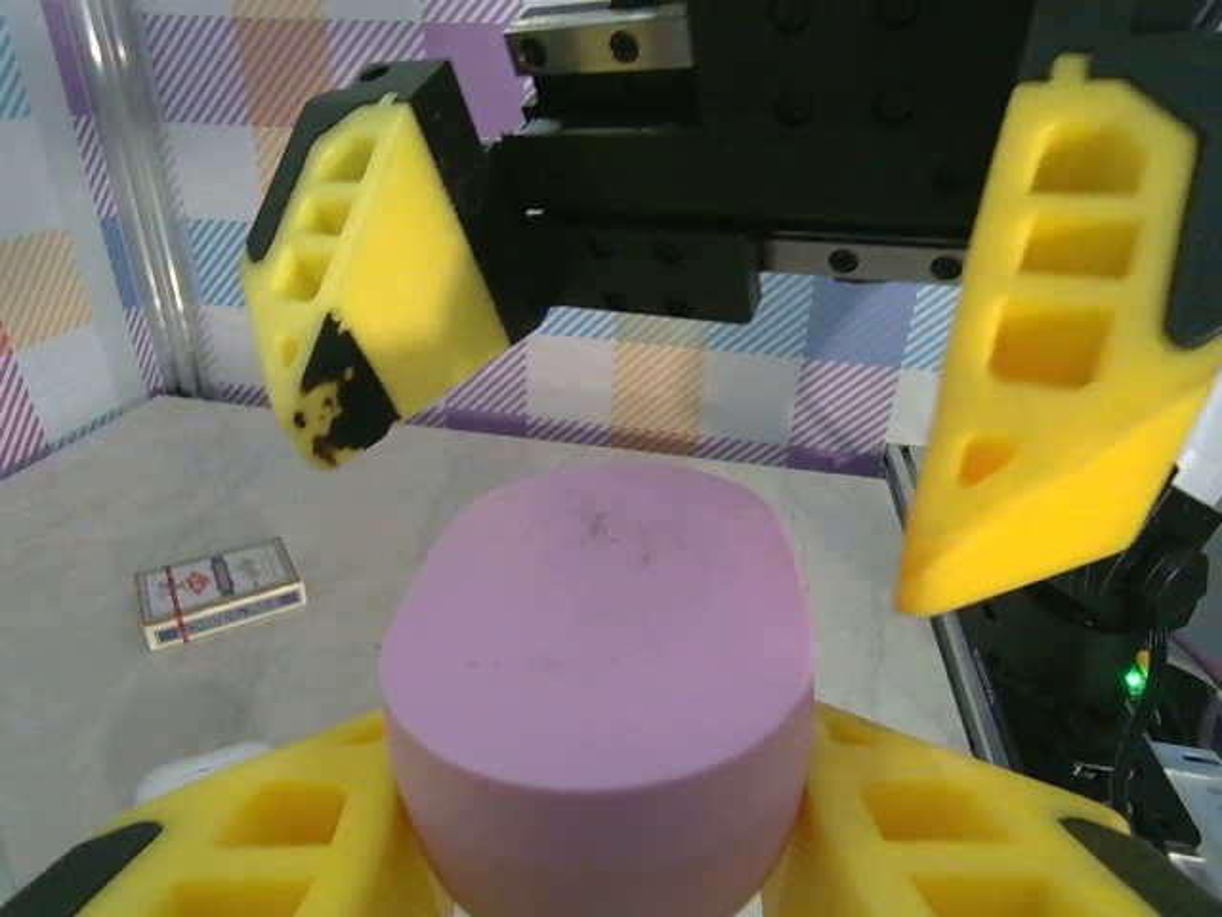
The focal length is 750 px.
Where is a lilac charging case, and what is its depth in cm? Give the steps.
Location: (600, 648)
Edge pixels: (382, 690), (812, 690)
Span in the image = 812 - 382 = 430 px
Physical span ≈ 3.3 cm
Distance from the camera = focal length × physical span / span in the image = 750 × 3.3 / 430 = 5.8 cm
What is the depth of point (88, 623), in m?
0.447
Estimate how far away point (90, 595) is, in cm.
47.0
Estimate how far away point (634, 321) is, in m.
0.707
